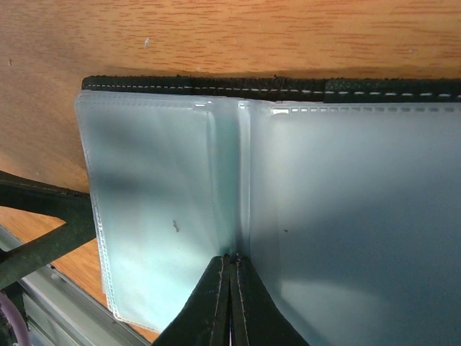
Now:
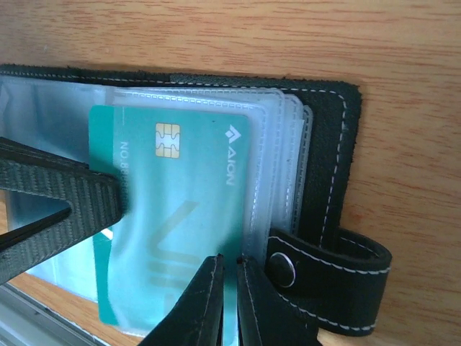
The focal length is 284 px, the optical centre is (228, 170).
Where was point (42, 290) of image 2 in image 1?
hidden
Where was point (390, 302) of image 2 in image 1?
out of view
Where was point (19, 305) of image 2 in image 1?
[99, 314]
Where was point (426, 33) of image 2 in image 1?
out of view
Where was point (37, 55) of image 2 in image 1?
[136, 50]
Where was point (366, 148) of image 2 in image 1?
out of view
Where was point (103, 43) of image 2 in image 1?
[229, 32]
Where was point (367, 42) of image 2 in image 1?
out of view
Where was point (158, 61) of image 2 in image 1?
[315, 55]
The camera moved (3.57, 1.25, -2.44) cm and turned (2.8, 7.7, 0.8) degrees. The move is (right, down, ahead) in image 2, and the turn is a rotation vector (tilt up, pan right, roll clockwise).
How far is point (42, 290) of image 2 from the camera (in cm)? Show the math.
In image 1: hidden, so can't triangulate
Depth: about 16.2 cm
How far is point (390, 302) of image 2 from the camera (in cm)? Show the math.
In image 1: out of view, so can't triangulate
Depth: about 8.3 cm
